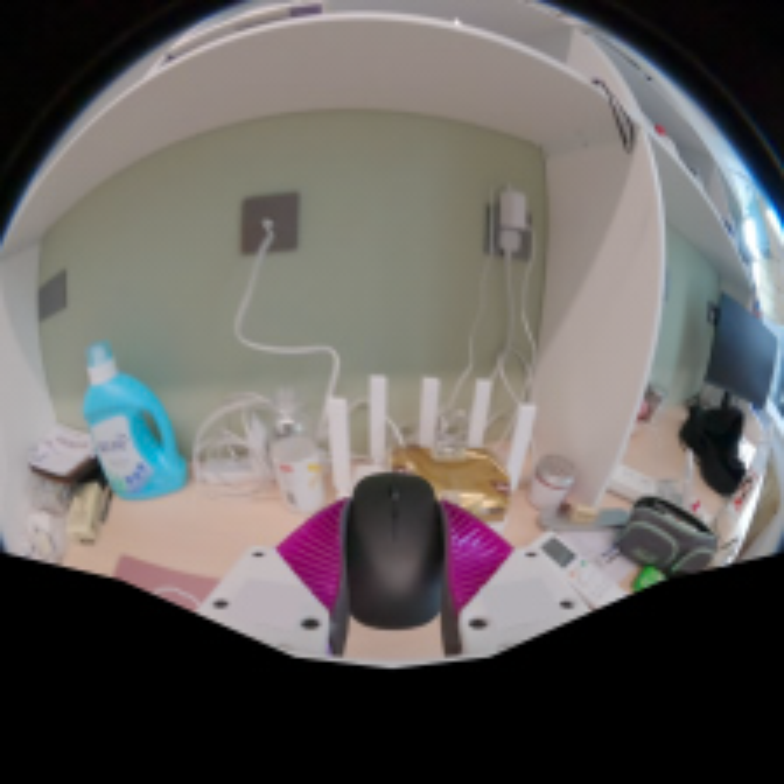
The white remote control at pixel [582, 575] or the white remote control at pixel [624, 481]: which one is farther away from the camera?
white remote control at pixel [624, 481]
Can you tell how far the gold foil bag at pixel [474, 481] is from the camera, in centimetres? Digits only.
36
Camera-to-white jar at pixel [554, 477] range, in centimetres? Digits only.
39
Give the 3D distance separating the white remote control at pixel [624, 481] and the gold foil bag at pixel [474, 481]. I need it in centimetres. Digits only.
33
